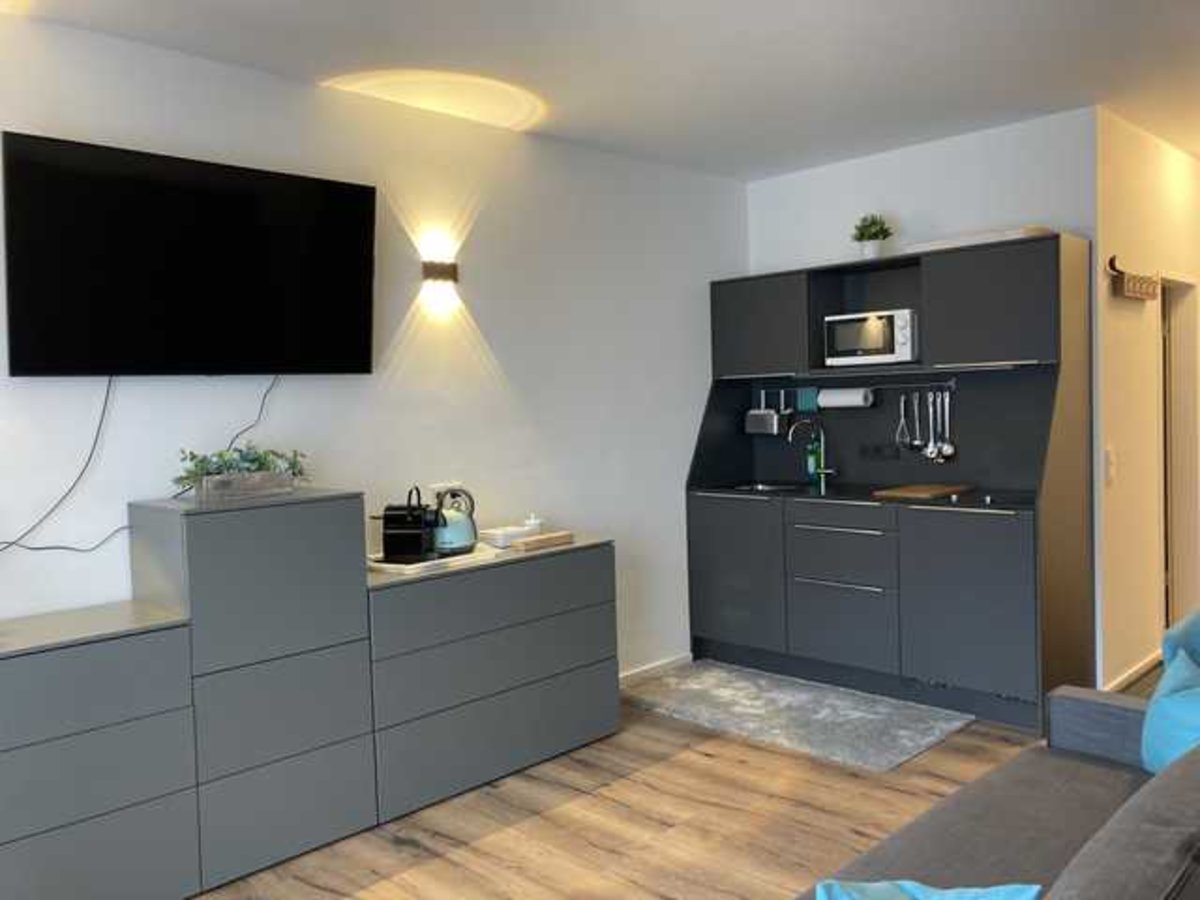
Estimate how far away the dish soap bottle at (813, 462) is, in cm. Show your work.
Edges: (814, 436), (814, 482)
Real size ≈ 24.3 cm
Size in pixels = 482 - 436 = 46 px
Focal length ≈ 970 px
Distance from the camera = focal length · real size / size in pixels = 970 · 24.3 / 46 = 512.4 cm
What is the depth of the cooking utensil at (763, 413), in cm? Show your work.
Edges: (761, 388), (761, 435)
Real size ≈ 26.1 cm
Size in pixels = 435 - 388 = 47 px
Distance from the camera = focal length · real size / size in pixels = 970 · 26.1 / 47 = 538.7 cm
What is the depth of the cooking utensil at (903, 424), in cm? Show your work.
Edges: (903, 392), (902, 448)
Real size ≈ 28.3 cm
Size in pixels = √((903 - 902)² + (448 - 392)²) = 56 px
Distance from the camera = focal length · real size / size in pixels = 970 · 28.3 / 56 = 490.2 cm
